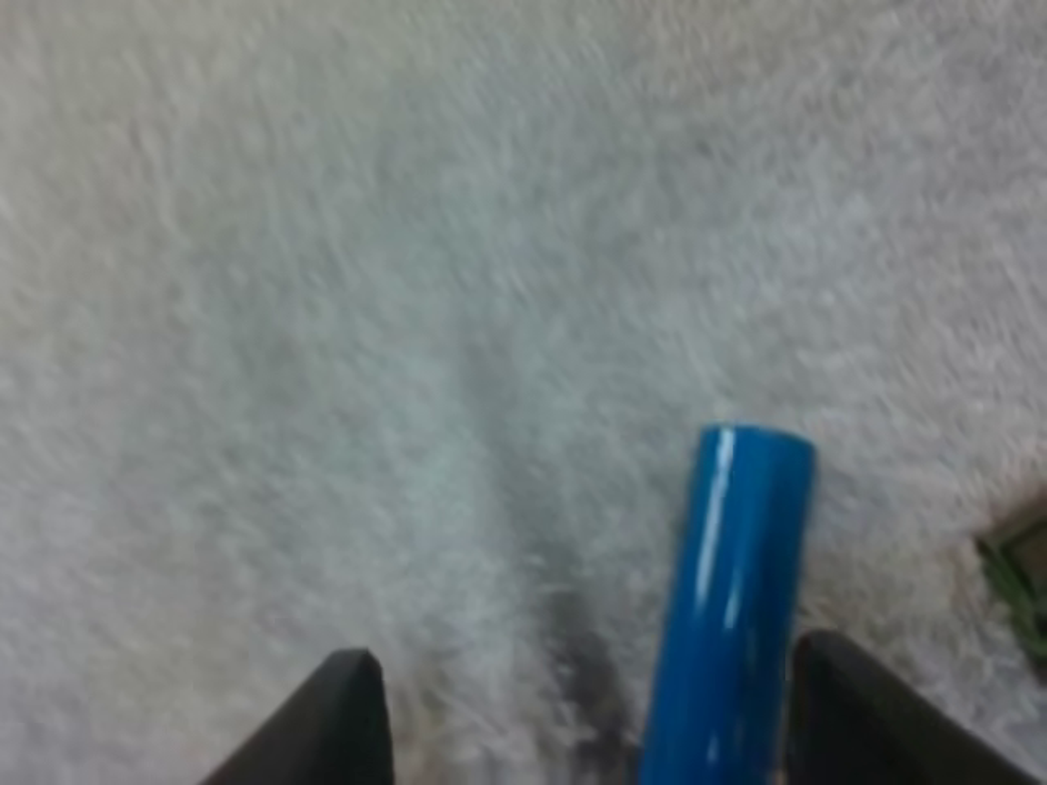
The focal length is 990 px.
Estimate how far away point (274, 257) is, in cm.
20.0
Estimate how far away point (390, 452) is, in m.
0.180
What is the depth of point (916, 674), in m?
0.145
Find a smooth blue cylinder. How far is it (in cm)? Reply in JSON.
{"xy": [714, 712], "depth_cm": 13.8}
